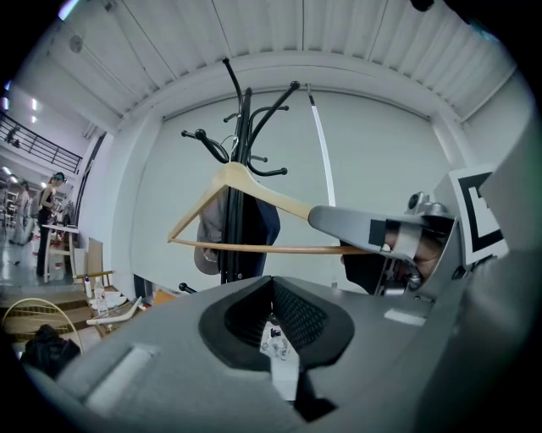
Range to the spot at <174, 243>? 810 millimeters
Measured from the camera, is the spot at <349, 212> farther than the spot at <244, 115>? no
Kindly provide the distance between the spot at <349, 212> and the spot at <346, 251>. 50 millimeters
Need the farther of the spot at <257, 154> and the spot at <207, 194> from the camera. the spot at <257, 154>
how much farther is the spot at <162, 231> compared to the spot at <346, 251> 721 millimeters
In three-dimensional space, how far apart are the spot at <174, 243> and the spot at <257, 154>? 906 millimeters
